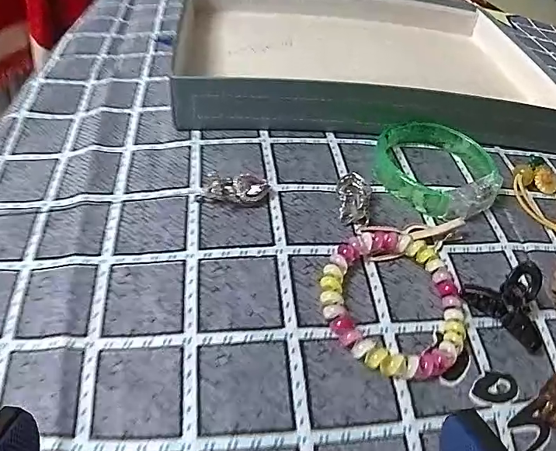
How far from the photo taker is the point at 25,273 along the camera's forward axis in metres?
0.194

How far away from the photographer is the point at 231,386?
0.165 m

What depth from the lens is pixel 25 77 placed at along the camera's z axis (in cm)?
89.8

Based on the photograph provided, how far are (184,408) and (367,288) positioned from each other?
0.092 m

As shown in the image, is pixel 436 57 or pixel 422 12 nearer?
pixel 436 57

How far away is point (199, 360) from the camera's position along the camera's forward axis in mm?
171

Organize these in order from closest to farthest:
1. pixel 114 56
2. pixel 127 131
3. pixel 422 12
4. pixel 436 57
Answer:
1. pixel 127 131
2. pixel 114 56
3. pixel 436 57
4. pixel 422 12

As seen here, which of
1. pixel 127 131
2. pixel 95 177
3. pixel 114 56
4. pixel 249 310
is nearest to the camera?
pixel 249 310

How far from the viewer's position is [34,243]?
0.207m

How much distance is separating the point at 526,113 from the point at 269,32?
218mm

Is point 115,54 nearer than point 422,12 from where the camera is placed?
Yes

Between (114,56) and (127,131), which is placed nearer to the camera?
(127,131)

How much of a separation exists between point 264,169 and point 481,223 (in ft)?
0.394

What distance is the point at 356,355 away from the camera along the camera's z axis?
17.3 centimetres

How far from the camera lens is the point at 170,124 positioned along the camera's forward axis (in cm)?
28.1

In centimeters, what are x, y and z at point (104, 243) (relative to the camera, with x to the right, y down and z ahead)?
(-8.0, 0.7, 21.1)

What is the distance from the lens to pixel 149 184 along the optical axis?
9.48 inches

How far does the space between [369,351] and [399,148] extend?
0.149m

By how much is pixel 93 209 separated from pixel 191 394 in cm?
11.2

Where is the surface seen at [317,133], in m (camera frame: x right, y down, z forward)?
(0.024, -0.056, 0.284)

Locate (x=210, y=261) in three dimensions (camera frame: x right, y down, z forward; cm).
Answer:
(-2.9, 1.6, 20.6)

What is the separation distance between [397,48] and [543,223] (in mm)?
212

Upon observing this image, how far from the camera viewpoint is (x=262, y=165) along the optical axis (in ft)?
0.840
